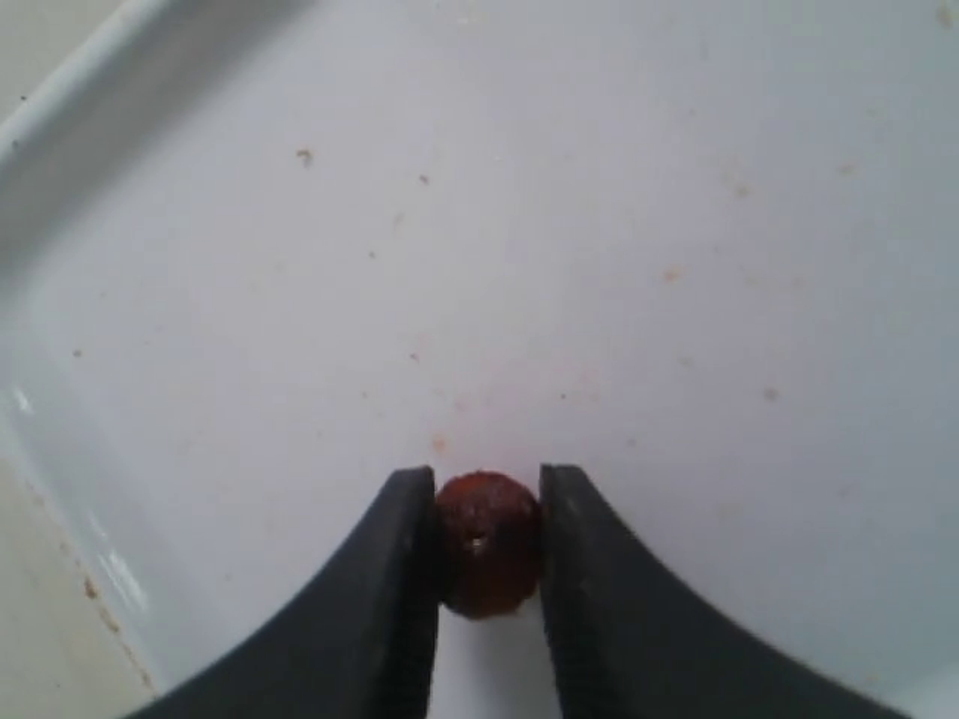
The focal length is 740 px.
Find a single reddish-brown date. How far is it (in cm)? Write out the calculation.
Pixel: (487, 544)
Edges: (486, 470), (496, 616)
Span in pixels = √((496 − 486)² + (616 − 470)²) = 146 px
True span ≈ 2.0 cm
Depth = focal length × true span / span in pixels = 740 × 2.0 / 146 = 10.1 cm
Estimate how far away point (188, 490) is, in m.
0.149
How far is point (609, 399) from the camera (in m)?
0.127
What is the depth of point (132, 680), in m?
0.157
